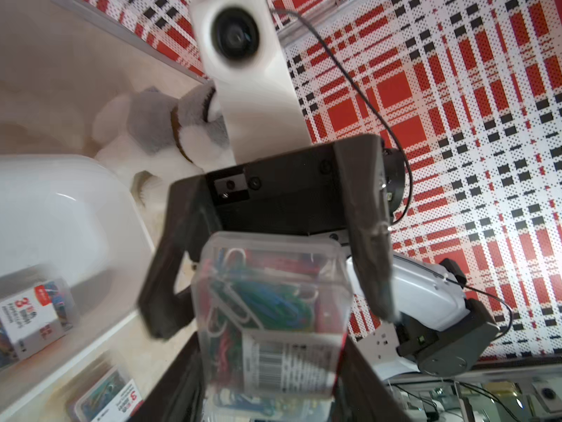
**Question:** Guess how far point (x=481, y=162) is from the lens. Measure in inches.
**Answer:** 24

**Question:** Give me the depth of point (x=474, y=380). Measure in inches.
**Answer:** 28

**Question:** Please report the distance between the lens and point (x=264, y=363). Measure in inches.
**Answer:** 3

**Question:** the depth at point (x=218, y=52), in inches?
**Answer:** 4

**Question:** Is point (x=339, y=125) more distant from the camera than 13 inches?
**Answer:** yes

